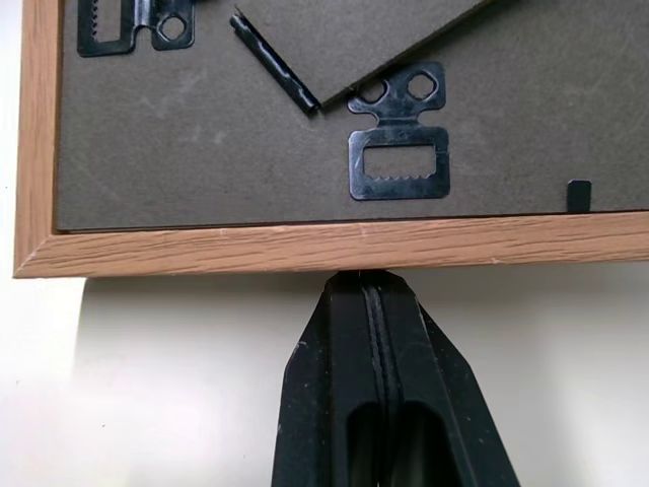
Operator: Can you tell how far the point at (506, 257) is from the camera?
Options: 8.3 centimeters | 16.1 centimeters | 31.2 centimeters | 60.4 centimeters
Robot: 8.3 centimeters
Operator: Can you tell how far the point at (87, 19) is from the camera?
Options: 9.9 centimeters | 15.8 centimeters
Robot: 9.9 centimeters
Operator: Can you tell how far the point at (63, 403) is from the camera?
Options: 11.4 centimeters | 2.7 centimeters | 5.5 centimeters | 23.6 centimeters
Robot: 11.4 centimeters
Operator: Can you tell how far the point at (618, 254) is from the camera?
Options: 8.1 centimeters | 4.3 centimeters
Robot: 8.1 centimeters
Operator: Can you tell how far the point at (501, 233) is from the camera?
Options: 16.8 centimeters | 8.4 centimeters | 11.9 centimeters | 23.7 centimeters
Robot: 8.4 centimeters
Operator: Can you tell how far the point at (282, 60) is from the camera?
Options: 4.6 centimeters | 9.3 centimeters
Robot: 9.3 centimeters
